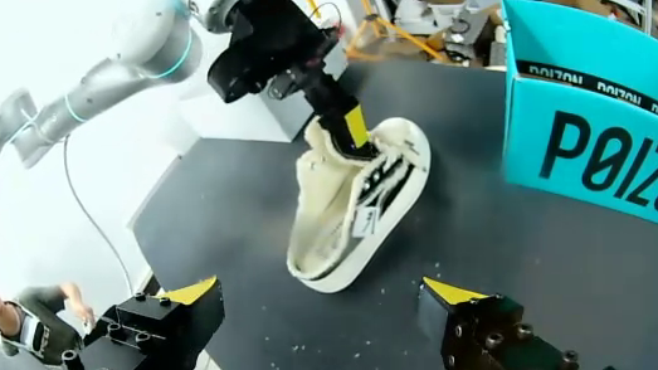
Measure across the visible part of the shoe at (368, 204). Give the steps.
True span ≈ 13.5 cm
Endpoints: (297, 198), (409, 209)
Apparent span = √((409 - 297)² + (209 - 198)²) = 113 px
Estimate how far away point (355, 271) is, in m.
0.285
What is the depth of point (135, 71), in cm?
23.4
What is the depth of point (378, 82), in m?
0.529
